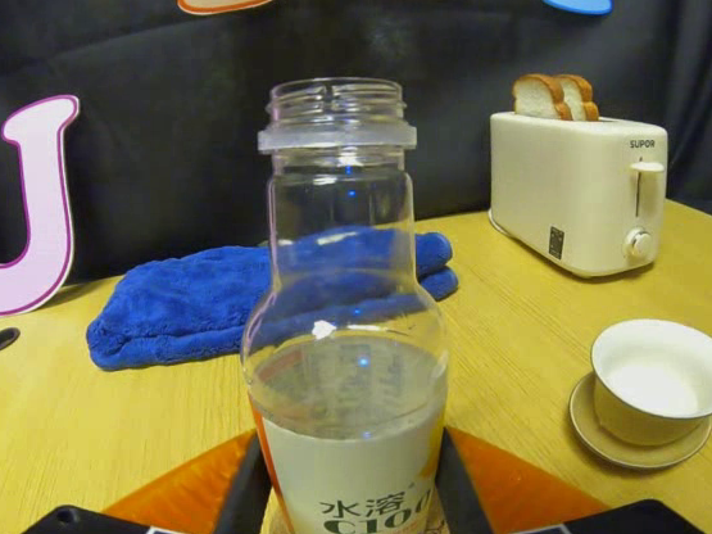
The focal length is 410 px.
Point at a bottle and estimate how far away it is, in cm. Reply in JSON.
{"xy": [347, 329], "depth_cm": 9.0}
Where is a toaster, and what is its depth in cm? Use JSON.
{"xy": [580, 172], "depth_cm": 31.4}
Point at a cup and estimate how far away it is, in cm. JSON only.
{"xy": [666, 371], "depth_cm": 17.1}
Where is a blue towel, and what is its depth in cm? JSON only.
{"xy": [181, 303], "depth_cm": 33.8}
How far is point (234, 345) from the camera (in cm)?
30.6
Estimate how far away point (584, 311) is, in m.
0.30
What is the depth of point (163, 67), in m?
0.37
